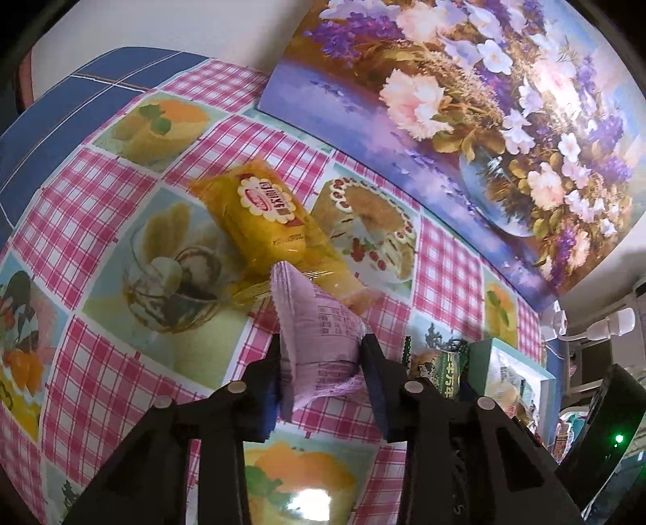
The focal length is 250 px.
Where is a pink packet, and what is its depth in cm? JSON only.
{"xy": [321, 336], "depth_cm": 10.3}
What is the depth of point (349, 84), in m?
0.200
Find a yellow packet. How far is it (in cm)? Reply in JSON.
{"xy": [270, 226], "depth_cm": 13.6}
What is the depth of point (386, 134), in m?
0.233
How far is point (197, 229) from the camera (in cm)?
16.5
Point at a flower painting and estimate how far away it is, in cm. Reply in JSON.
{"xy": [481, 117], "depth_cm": 18.6}
